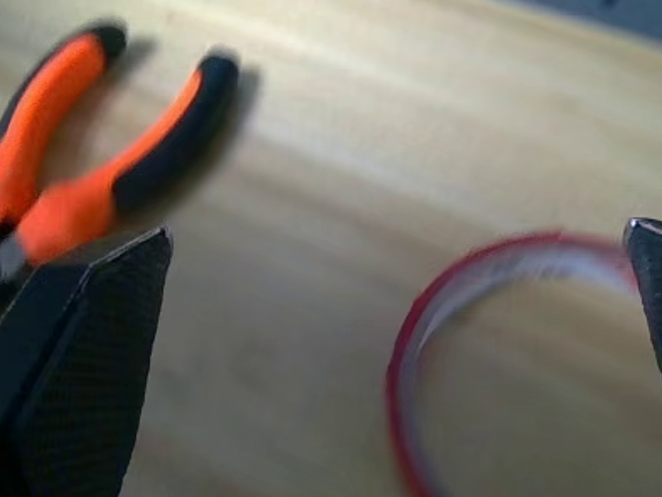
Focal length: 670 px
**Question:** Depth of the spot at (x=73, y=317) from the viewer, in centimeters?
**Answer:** About 7.0 cm.

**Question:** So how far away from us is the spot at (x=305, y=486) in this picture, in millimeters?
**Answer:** About 157 mm from the camera.

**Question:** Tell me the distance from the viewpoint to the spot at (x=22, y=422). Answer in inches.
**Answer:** 2.3 in from the camera.

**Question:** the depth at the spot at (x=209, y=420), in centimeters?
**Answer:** It's 16.5 cm away.

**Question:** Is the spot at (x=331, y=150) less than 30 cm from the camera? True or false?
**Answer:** true

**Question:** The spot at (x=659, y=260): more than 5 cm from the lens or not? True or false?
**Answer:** true

